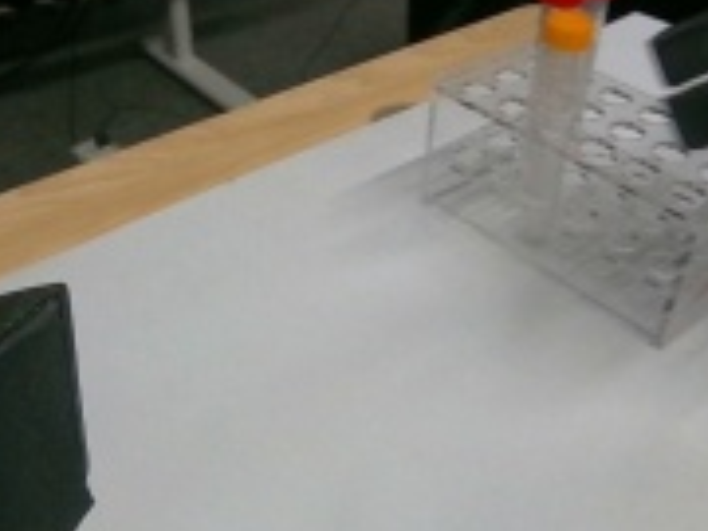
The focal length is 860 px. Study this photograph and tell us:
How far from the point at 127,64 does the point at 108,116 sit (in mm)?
234

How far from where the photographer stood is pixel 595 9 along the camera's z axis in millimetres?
404

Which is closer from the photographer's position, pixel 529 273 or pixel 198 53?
pixel 529 273

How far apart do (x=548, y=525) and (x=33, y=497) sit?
25.4cm

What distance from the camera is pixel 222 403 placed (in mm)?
349

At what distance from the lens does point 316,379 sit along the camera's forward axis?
360 millimetres

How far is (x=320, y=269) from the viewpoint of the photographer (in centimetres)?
41.9

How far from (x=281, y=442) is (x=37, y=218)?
0.228 m

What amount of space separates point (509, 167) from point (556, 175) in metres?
0.037

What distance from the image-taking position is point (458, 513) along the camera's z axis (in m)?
0.308

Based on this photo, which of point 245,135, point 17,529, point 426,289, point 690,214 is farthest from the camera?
point 245,135

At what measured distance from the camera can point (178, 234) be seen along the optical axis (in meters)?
0.440

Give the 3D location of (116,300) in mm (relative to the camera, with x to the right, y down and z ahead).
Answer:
(-108, 16, 397)

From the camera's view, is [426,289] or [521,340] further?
[426,289]

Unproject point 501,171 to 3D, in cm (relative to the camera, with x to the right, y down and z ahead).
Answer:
(7.6, -4.8, 43.7)

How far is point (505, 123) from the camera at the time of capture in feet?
1.315

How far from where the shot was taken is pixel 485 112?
407mm
